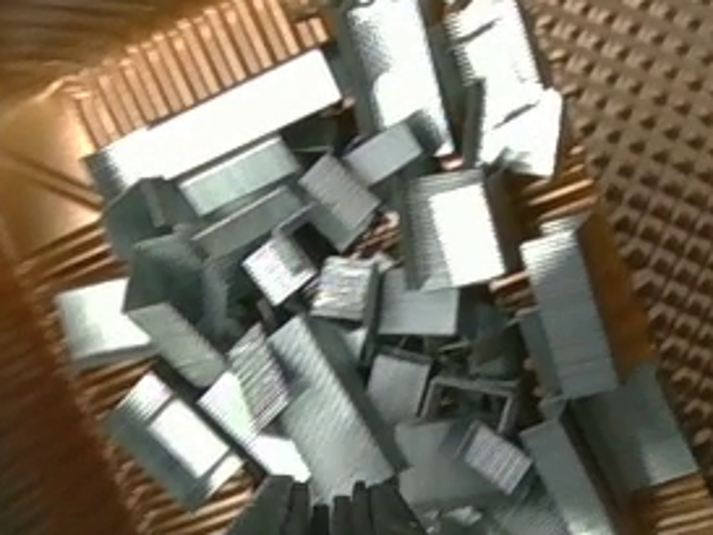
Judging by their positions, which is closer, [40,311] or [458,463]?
[458,463]

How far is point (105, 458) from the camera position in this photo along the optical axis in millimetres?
184

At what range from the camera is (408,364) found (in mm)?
161

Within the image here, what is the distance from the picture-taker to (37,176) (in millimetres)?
181

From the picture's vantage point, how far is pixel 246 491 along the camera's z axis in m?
0.180

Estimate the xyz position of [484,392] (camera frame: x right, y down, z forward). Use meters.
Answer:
(0.018, 0.018, 0.159)

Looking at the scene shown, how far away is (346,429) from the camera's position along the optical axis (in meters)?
0.161

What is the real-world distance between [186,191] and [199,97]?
0.016m

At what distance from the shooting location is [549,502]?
15.9cm

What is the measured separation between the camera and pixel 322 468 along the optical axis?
6.47 inches

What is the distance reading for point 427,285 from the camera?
6.22 inches

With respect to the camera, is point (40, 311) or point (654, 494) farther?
point (40, 311)

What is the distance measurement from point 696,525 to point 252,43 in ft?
0.308

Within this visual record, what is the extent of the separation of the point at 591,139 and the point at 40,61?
86 millimetres

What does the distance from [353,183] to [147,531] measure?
2.77 inches

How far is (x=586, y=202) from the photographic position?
6.12 inches

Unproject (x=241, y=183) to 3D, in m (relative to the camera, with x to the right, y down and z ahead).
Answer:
(-0.016, -0.011, 0.159)

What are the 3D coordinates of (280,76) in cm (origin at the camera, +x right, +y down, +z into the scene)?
(-1.0, -2.5, 15.5)

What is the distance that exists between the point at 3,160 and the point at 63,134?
0.038 feet
